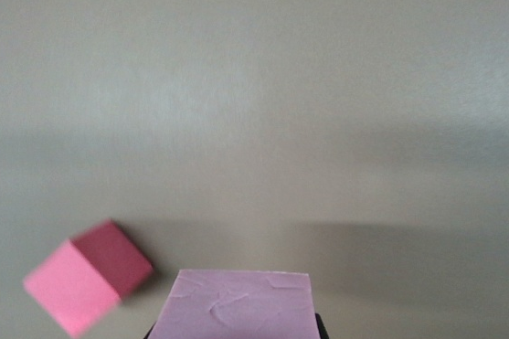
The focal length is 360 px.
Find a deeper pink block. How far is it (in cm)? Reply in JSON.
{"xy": [86, 284], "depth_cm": 27.1}
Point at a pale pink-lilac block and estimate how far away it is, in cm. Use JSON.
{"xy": [228, 317], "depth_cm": 13.4}
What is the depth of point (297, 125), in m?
0.282
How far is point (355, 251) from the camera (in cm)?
30.0
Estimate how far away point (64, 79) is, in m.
0.296
